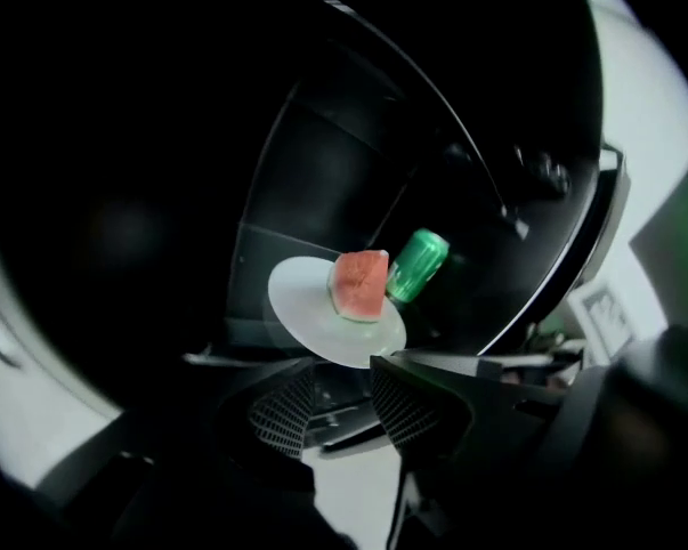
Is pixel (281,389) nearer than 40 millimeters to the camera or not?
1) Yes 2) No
2
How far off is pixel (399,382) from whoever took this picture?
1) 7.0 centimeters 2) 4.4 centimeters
1
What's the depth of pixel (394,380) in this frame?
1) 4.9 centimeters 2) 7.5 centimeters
2
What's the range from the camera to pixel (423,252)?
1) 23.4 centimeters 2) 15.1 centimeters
1
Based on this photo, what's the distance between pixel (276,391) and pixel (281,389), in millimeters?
3 millimeters
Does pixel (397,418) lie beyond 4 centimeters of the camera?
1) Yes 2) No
1
